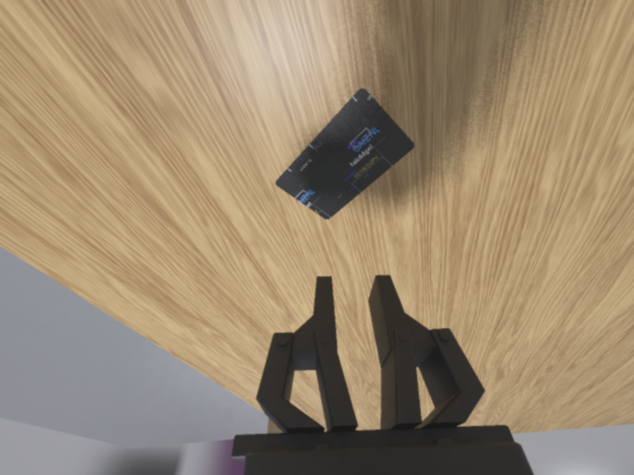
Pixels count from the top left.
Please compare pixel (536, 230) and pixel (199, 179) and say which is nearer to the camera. pixel (199, 179)
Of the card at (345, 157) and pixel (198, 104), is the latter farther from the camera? no
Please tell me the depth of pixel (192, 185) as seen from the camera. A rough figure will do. 20 centimetres
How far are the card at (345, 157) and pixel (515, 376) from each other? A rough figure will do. 54 centimetres
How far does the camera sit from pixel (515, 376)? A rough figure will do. 48 centimetres
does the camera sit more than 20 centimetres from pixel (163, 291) yes
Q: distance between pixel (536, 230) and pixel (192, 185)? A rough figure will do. 29 centimetres
